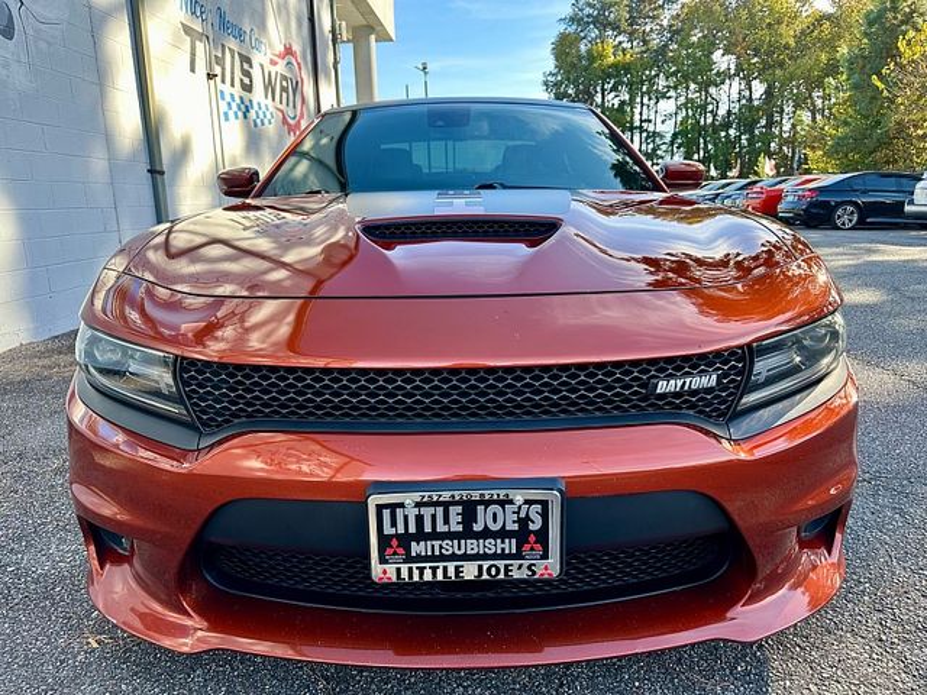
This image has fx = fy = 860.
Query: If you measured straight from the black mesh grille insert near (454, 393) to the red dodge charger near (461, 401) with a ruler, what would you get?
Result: 0.02 m.
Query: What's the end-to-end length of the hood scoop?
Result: 0.50 m.
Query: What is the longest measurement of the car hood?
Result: 1.58 m.
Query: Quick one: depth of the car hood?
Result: 1.91 m.
